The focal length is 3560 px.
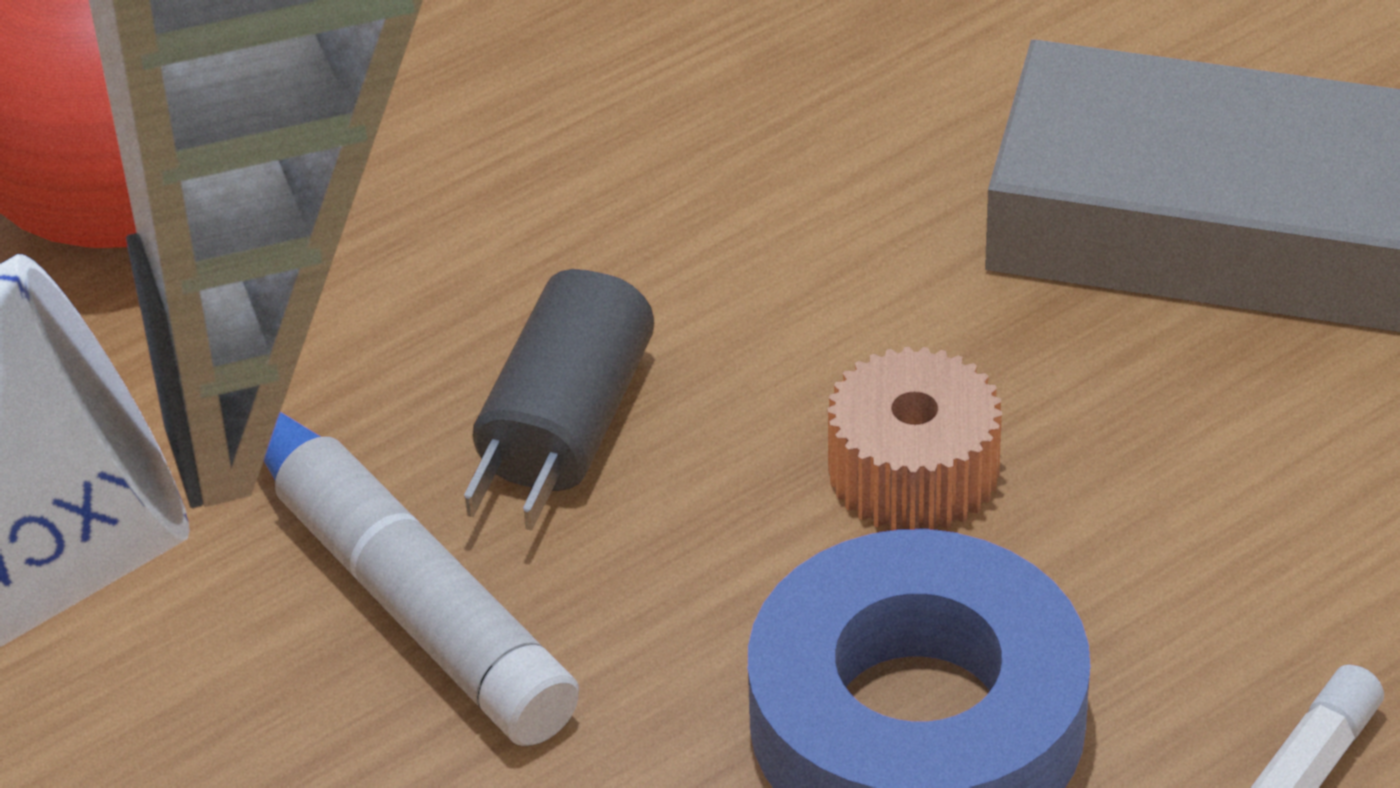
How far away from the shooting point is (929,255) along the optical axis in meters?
0.784

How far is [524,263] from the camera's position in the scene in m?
0.786

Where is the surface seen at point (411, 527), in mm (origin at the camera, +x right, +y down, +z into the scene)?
(-58, 27, 710)

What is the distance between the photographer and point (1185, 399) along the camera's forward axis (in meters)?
0.751

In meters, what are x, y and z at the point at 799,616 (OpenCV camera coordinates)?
(0.019, 0.043, 0.687)

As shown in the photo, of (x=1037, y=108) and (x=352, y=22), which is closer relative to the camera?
(x=352, y=22)

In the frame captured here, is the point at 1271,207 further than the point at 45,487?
Yes

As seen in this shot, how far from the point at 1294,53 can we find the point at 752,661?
9.27 inches

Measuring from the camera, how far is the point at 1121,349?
762 mm

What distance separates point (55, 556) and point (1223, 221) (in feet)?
1.460

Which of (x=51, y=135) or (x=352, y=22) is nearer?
(x=352, y=22)

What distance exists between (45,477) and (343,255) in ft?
1.480

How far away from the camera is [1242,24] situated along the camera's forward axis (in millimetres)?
835

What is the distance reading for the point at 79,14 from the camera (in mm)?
746

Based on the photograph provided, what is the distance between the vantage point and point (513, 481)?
0.737 meters

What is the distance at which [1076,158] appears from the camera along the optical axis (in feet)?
2.511

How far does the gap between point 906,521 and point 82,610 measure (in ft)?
0.551
